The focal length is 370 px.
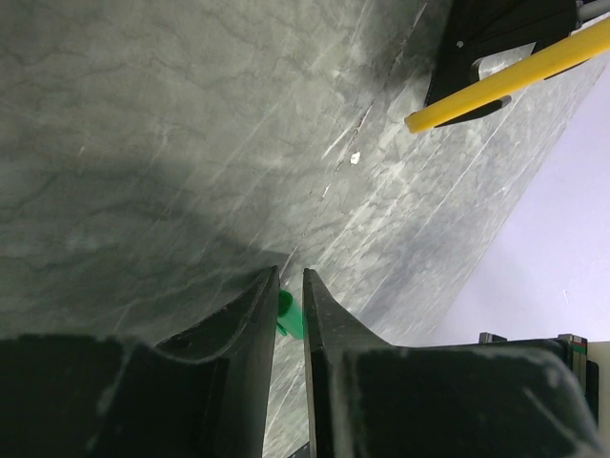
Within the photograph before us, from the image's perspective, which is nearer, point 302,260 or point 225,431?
point 225,431

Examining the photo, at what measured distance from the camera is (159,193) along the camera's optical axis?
9.3 centimetres

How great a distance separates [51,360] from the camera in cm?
3.3

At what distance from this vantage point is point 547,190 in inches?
25.51

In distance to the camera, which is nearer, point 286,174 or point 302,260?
point 286,174

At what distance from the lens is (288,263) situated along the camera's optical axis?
0.520 ft

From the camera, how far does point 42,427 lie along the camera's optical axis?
30mm

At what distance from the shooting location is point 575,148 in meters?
0.633

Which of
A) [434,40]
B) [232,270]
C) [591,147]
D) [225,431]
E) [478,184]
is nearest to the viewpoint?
[225,431]

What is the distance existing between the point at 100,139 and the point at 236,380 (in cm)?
5.5

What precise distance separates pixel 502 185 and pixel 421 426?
1.574 ft

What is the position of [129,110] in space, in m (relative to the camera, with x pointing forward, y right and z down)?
(0.077, -0.036, -0.025)

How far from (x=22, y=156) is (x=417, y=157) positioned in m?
0.180

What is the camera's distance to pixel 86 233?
8.3 cm

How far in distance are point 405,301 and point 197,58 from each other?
1.082 feet

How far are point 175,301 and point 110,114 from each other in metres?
0.063

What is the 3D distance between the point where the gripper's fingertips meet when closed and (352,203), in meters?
0.048

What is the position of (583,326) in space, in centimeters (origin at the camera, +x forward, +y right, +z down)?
(61.1, 46.4, 15.8)

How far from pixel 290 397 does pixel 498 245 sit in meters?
0.571

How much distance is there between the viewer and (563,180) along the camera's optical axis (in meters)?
0.637

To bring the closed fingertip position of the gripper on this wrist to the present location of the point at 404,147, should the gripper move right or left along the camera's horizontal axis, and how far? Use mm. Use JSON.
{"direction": "right", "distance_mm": 56}

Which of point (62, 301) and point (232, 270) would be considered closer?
point (62, 301)

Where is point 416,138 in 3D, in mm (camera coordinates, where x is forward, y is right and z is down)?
(189, 57, -47)

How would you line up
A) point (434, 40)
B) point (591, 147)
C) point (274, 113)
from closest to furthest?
point (274, 113) → point (434, 40) → point (591, 147)

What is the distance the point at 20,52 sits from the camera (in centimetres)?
5.9

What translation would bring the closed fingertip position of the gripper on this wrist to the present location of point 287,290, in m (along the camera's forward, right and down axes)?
(0.021, -0.002, 0.009)

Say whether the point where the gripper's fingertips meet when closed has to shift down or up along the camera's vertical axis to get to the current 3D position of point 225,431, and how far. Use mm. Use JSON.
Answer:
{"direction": "down", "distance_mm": 18}
